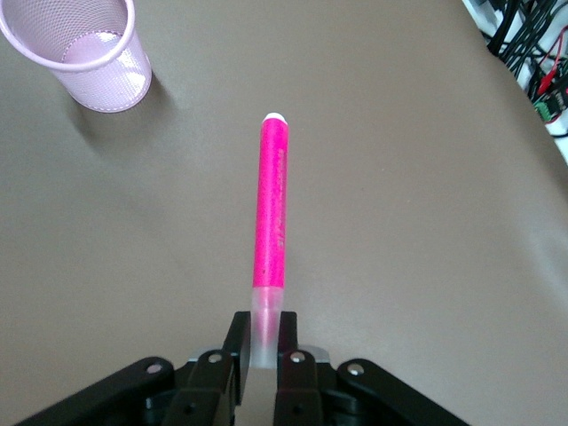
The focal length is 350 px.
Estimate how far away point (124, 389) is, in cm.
10.0
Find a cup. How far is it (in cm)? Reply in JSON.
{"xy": [85, 40], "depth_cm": 32.5}
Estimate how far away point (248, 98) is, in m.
0.36
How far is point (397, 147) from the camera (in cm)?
39.6
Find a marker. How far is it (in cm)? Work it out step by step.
Position in the image: (269, 268)
Opposite edges: (265, 368), (275, 113)
Size in the image = sqrt((275 - 265)^2 + (368 - 113)^2) = 255 px
Physical size: about 12.0 cm
Distance from the camera = focal length * physical size / size in the image = 350 * 12.0 / 255 = 16.5 cm
